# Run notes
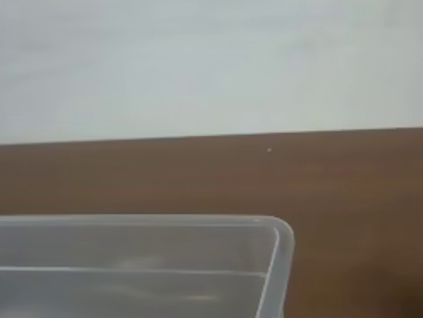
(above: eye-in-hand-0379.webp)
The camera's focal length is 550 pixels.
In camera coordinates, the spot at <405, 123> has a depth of 597mm.
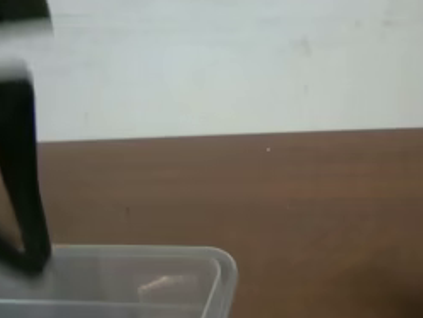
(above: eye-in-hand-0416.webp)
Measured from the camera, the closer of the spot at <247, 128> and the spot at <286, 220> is the spot at <286, 220>.
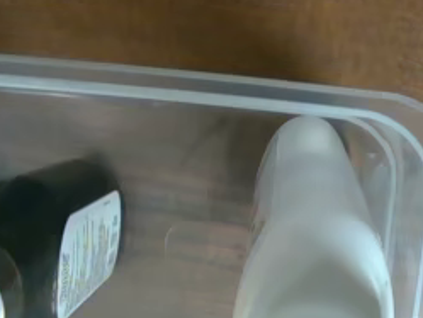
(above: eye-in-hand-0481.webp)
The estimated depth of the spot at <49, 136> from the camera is 236mm.
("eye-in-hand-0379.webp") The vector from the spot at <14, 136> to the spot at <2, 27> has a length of 135mm.
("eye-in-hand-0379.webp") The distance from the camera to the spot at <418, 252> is 393mm.
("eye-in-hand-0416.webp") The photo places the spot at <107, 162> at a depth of 634mm.
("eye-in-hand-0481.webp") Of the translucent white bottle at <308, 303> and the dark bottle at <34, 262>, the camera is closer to the translucent white bottle.
